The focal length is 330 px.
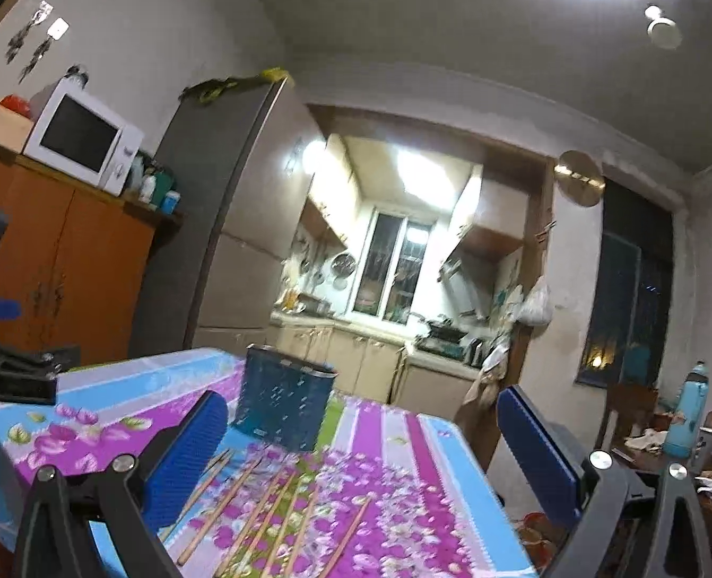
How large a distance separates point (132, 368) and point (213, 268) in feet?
1.903

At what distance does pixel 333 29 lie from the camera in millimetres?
1522

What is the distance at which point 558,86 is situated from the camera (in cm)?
139.1

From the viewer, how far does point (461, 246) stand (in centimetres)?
241.7

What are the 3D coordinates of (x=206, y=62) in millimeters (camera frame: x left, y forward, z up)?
(809, 1303, 1226)

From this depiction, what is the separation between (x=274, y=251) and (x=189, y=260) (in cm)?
44.9

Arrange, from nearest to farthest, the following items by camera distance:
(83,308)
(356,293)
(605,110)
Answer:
(83,308) → (605,110) → (356,293)

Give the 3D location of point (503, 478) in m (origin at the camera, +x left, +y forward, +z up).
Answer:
(-0.804, 1.423, -1.027)

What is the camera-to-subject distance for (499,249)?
2179mm

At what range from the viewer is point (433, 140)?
180.0 centimetres

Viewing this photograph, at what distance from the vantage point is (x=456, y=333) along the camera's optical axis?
242.2 centimetres

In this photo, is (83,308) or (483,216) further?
(483,216)

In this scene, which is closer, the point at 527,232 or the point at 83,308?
the point at 83,308

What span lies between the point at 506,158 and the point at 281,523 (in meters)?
2.027

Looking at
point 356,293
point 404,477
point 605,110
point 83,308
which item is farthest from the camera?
point 356,293

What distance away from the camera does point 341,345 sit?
3367 millimetres

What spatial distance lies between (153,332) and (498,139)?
1994mm

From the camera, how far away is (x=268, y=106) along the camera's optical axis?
3.670ft

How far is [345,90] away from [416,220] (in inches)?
92.09

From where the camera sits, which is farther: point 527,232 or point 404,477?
point 527,232

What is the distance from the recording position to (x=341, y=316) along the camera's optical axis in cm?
384.9

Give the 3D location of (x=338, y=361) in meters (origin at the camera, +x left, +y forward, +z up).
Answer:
(0.187, 3.357, -0.762)

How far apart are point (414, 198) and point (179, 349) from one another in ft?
9.965
